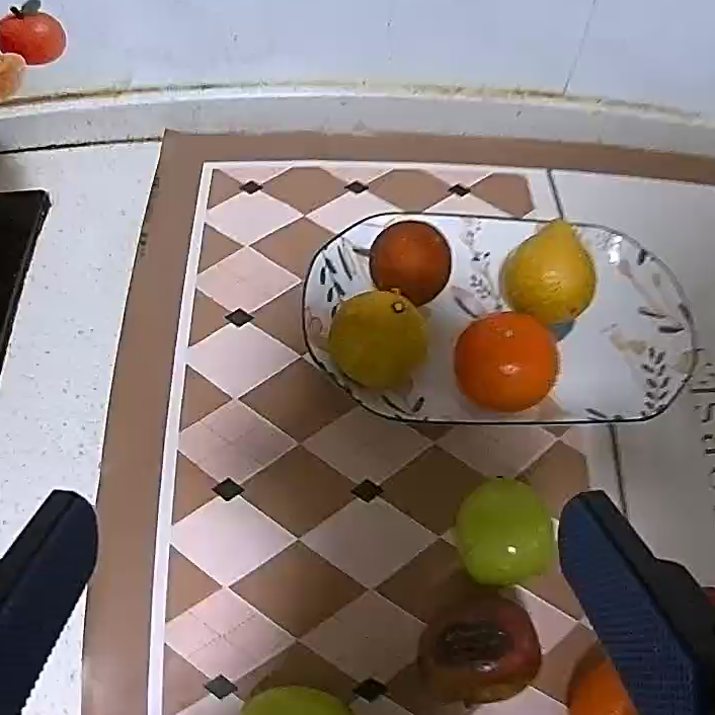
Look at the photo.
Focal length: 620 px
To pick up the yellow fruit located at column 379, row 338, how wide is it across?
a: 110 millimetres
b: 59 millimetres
b
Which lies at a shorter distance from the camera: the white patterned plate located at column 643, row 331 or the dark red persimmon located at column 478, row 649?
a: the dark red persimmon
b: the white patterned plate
a
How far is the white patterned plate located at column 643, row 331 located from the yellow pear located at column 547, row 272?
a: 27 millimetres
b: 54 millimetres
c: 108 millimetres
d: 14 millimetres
c
